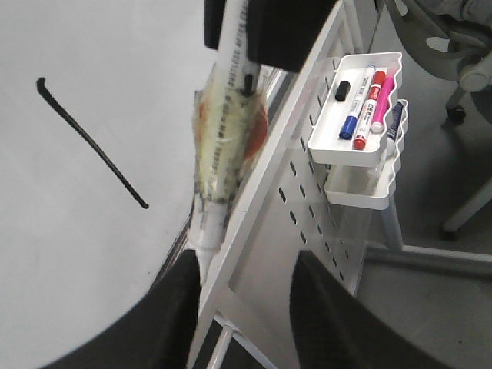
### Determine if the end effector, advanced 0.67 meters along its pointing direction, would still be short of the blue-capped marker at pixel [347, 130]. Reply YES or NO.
NO

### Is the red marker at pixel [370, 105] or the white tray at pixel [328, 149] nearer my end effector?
The white tray

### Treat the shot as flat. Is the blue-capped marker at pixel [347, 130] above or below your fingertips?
Above

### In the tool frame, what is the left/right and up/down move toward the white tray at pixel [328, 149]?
0.105 meters to the right; 0.068 meters down

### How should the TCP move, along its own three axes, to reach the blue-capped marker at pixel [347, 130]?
0.134 meters to the right; 0.051 meters down; 0.370 meters forward

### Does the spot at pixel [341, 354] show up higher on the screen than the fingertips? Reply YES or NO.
NO

